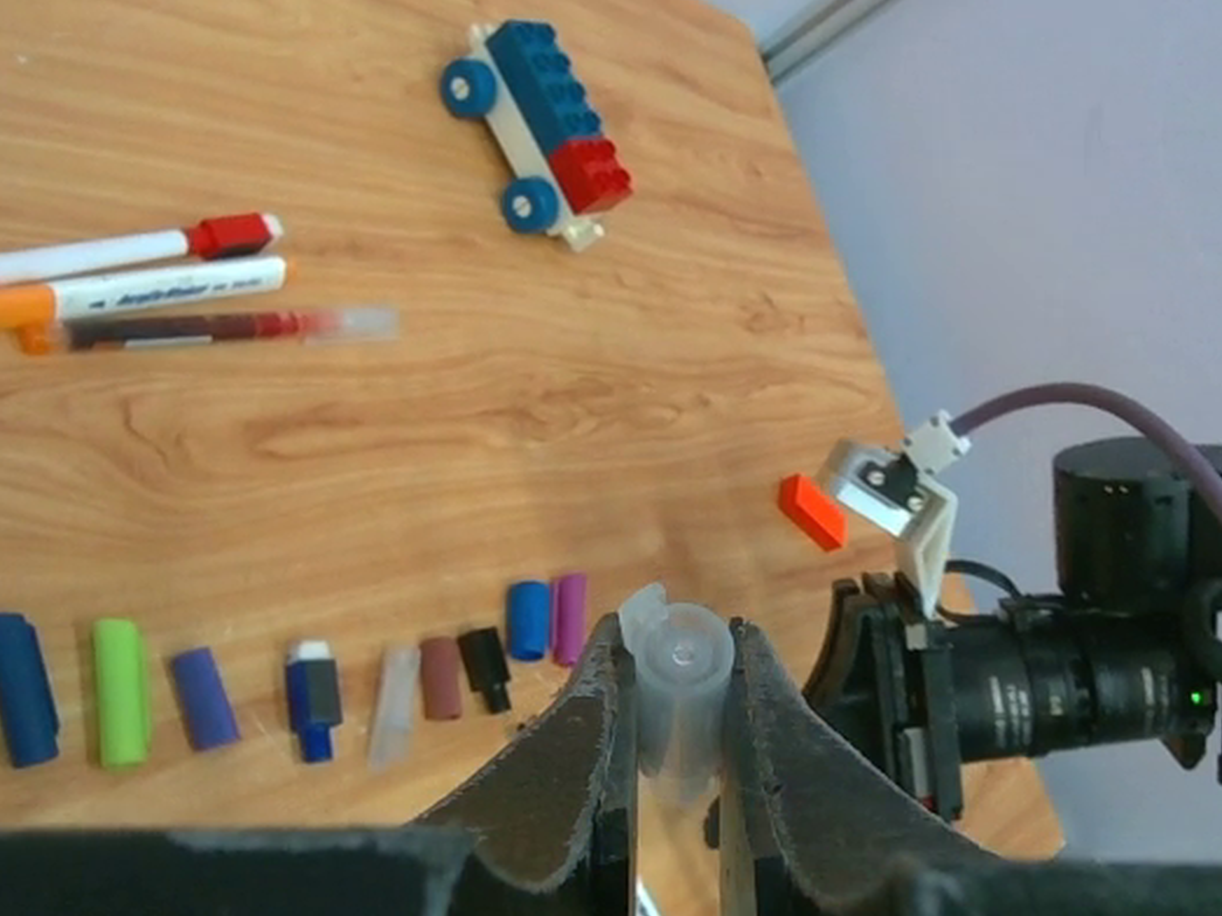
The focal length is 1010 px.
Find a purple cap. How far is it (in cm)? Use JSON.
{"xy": [195, 671], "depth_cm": 30.4}
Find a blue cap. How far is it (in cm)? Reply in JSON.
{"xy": [524, 594], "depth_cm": 41.5}
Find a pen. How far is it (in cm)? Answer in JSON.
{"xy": [113, 293], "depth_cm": 32.3}
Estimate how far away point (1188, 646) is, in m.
0.385
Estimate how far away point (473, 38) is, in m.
0.502
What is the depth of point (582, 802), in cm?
8.3
